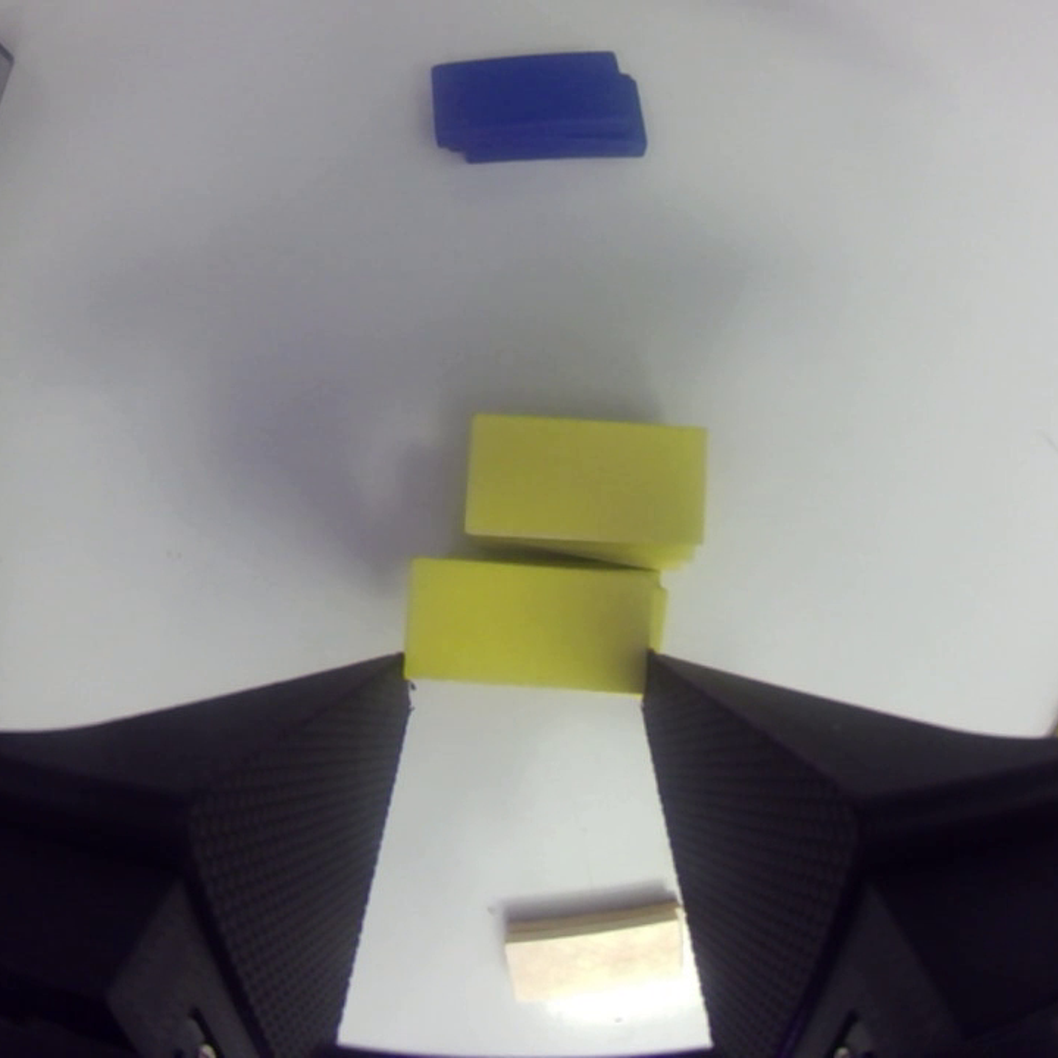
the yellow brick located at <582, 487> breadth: 2.3 cm
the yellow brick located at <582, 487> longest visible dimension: 4.1 cm
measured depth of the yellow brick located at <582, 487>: 11.6 cm
